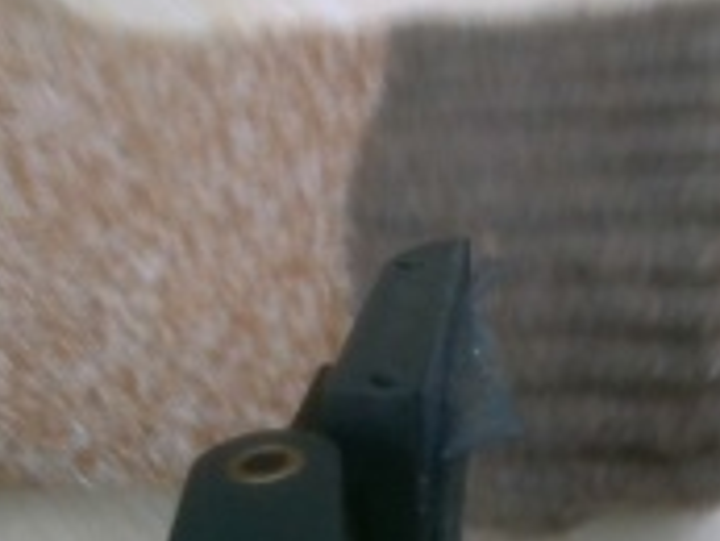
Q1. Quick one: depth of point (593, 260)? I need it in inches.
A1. approximately 6.5in

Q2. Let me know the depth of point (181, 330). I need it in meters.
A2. approximately 0.182m

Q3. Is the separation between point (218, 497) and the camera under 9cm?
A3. yes

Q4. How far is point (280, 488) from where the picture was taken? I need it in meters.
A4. approximately 0.068m

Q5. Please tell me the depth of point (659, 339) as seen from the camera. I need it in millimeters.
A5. approximately 158mm

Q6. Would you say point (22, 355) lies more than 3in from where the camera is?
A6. yes

